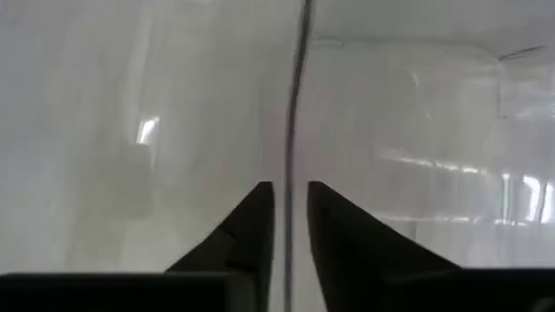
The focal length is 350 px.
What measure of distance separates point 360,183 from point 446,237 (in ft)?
0.198

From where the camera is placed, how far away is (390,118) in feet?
0.610

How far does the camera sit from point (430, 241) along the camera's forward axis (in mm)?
197

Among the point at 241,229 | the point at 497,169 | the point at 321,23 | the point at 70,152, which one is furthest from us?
the point at 497,169

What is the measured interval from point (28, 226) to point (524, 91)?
26.5cm

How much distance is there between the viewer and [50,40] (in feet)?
0.482

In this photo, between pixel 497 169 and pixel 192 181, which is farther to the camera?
pixel 497 169

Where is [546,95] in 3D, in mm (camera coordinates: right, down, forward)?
(156, -35, 207)

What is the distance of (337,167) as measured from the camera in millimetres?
181

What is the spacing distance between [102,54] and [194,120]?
0.163ft

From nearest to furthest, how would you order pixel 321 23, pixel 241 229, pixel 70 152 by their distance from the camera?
pixel 241 229, pixel 70 152, pixel 321 23

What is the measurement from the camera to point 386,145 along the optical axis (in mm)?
187

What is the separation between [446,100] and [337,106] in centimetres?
6.3

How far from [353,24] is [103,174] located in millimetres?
141

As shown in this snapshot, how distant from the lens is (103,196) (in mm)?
158

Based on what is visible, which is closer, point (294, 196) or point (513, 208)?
point (294, 196)

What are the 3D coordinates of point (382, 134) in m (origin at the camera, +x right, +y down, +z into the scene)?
(0.054, -0.011, 0.186)

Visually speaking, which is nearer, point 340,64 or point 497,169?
point 340,64

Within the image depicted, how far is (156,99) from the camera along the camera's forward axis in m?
0.159

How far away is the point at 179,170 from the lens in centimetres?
16.4

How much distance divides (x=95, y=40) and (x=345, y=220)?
13.6 cm

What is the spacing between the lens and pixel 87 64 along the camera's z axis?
0.496 ft

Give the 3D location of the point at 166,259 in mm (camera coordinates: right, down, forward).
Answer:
(-53, 49, 166)
